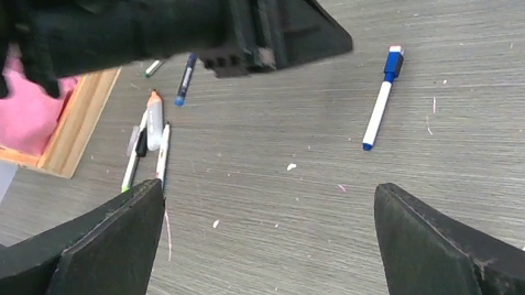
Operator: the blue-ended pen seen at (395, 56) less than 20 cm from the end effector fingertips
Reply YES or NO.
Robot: NO
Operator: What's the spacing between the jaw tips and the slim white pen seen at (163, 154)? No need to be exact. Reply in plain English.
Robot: The gap between the jaw tips and the slim white pen seen at (163, 154) is about 44 cm.
